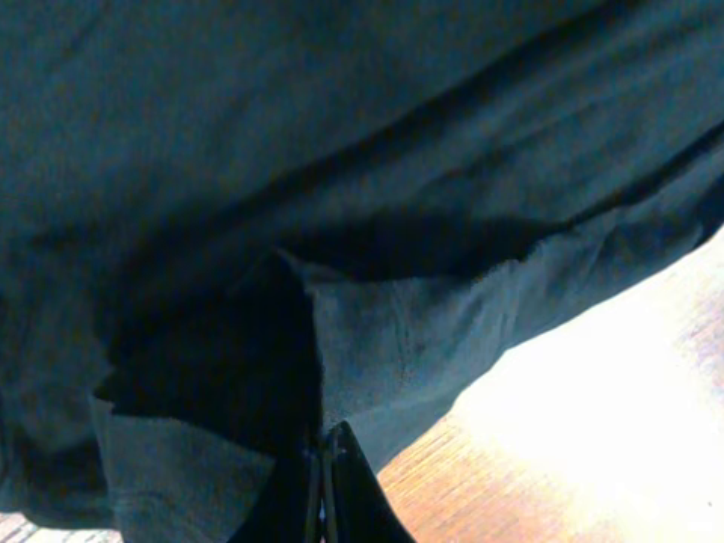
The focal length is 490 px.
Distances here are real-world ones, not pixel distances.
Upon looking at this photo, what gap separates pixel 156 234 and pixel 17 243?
4.0cm

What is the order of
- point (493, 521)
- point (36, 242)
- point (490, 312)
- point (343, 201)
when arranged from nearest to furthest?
point (36, 242)
point (343, 201)
point (490, 312)
point (493, 521)

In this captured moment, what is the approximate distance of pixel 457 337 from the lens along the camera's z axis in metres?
0.187

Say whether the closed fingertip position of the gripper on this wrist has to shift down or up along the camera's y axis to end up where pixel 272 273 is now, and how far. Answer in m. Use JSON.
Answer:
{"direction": "up", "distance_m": 0.033}

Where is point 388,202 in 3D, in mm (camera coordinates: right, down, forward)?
(9, -25, 183)

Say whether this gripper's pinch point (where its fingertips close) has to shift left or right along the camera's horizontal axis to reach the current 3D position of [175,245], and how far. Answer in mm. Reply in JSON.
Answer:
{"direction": "left", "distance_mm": 53}

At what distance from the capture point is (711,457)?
0.303 metres

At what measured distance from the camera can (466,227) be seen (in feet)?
0.648

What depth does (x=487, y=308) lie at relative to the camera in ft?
0.650

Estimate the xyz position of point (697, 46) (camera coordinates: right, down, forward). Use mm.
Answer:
(145, -98, 222)

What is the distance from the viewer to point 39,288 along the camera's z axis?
0.473 ft

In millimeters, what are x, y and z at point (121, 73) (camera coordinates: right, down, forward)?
(-72, -59, 140)

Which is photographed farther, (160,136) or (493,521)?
(493,521)

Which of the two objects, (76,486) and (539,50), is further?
(539,50)

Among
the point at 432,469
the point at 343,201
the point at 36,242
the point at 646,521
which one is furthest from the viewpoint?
the point at 646,521

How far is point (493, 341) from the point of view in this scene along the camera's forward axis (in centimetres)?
20.9

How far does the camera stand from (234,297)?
0.543ft

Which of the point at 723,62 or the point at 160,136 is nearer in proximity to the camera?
the point at 160,136

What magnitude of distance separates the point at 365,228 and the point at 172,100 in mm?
78

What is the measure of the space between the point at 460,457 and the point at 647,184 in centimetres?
15.0

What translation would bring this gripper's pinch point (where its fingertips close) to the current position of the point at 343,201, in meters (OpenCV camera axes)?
(0.001, -0.059, 0.081)

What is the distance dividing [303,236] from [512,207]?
8.8cm

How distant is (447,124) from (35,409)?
0.563ft

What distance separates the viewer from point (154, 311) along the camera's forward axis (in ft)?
0.519

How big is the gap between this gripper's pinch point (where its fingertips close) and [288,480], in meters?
0.027

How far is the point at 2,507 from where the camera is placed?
5.92 inches
